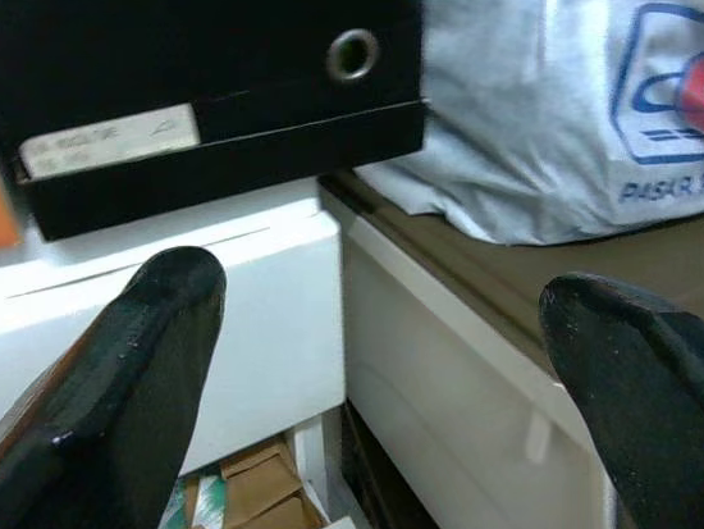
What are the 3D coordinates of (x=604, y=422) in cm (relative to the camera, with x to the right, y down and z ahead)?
(4.0, 2.5, 8.2)

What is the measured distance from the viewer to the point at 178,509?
16.46 inches

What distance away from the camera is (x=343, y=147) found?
26.3 cm

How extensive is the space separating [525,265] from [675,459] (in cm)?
25.9

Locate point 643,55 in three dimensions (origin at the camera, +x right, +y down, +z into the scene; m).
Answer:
(0.160, -0.115, 0.282)

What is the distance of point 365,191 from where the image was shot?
0.389 meters

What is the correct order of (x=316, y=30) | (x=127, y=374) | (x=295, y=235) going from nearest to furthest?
(x=127, y=374) → (x=316, y=30) → (x=295, y=235)

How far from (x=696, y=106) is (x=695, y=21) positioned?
0.155ft

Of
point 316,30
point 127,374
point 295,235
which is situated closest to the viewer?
point 127,374

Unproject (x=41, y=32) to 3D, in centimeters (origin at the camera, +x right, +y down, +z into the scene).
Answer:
(-11.2, -8.4, 18.6)

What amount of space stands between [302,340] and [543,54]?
218 millimetres

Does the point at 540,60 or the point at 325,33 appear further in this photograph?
the point at 540,60

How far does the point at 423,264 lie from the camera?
0.319 meters

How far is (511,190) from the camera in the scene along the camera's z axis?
32.7cm

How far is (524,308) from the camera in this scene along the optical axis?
10.84 inches

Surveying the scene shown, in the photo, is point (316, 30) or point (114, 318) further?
point (316, 30)

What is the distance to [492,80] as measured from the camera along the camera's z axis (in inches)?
12.34

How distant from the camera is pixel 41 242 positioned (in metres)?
0.235

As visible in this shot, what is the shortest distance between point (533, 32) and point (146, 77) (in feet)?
0.702

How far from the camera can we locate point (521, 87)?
0.989 feet

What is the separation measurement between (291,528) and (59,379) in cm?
44.5

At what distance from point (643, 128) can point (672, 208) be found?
0.058 meters

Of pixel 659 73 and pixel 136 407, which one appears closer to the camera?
pixel 136 407
